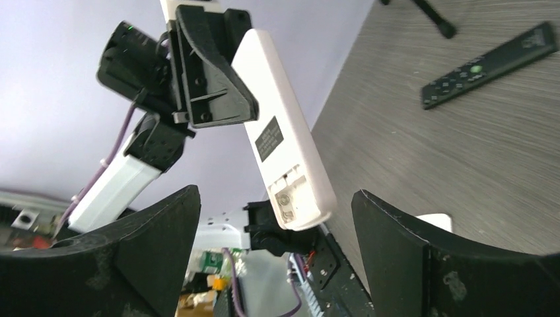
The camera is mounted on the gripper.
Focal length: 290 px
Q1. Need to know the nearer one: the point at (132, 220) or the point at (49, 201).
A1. point at (132, 220)

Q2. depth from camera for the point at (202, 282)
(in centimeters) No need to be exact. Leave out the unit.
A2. 101

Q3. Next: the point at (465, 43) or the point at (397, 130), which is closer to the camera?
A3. point at (465, 43)

